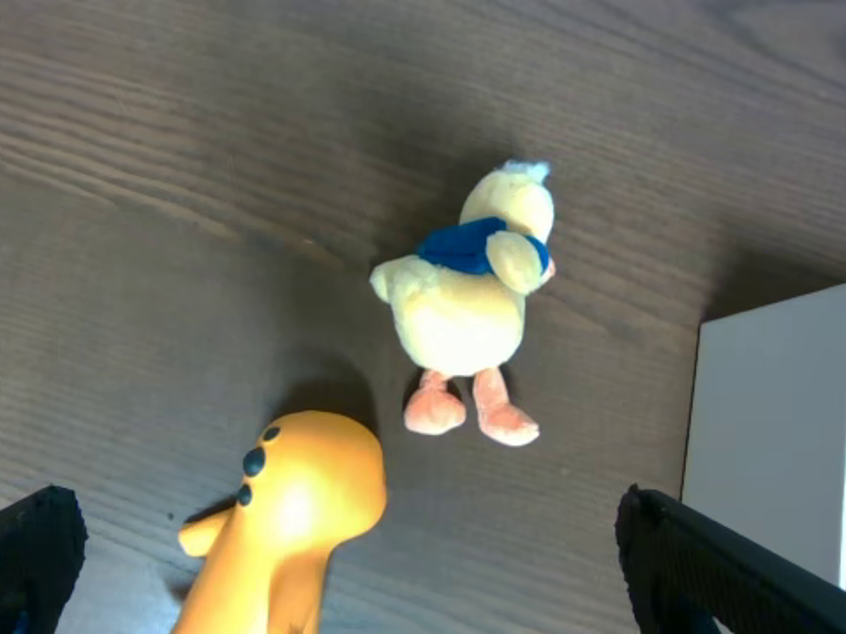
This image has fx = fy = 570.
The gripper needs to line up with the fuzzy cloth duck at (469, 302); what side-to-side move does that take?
That's 58 millimeters to the right.

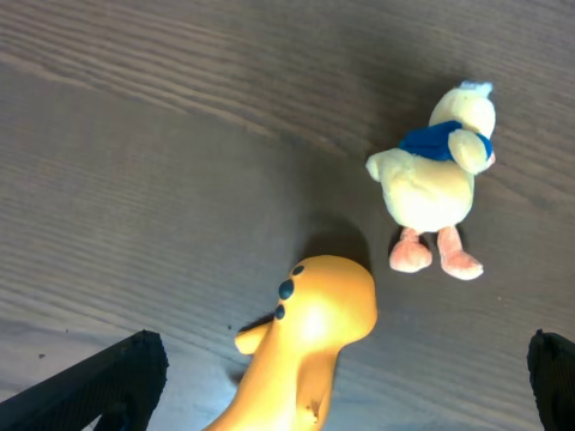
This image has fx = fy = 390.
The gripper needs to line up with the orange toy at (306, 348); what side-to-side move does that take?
That's 22 millimeters to the left.

